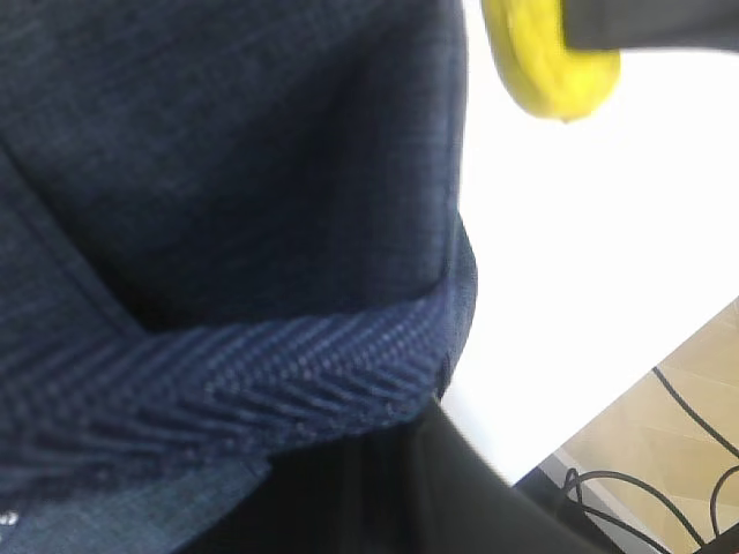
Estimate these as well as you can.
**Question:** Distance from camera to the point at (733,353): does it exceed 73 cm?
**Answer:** yes

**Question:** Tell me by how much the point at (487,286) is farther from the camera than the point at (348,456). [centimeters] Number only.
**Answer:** 25.5

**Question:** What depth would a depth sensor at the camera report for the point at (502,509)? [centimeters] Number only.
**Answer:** 7.0

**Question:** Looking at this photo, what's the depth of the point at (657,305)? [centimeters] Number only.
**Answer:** 38.3

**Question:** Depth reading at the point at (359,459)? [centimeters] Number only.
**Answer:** 8.2

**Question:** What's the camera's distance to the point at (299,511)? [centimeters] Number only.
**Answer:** 6.9

